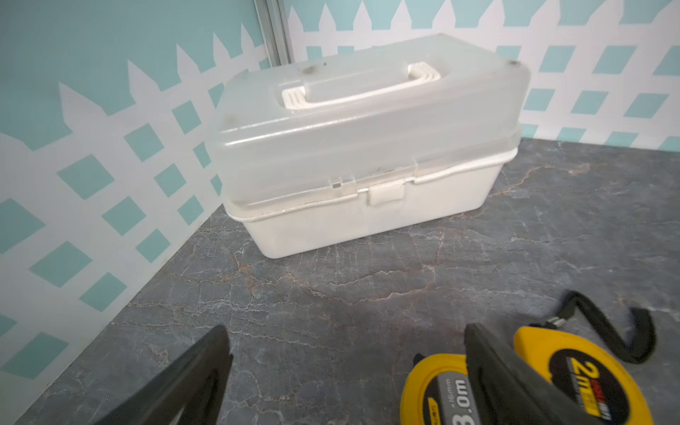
- The white case located at x=360, y=146 is how far from the camera?
A: 17.7 centimeters
B: 26.8 centimeters
- A
- Quick one: lateral offset from the jaws to the white case located at x=360, y=146? (Unit: centimeters)
- 1.2 centimeters right
- In the wrist cam, what up/down offset separates the end effector's pointing axis from the white case located at x=360, y=146?
A: 4.5 centimeters down
B: 4.5 centimeters up
- B
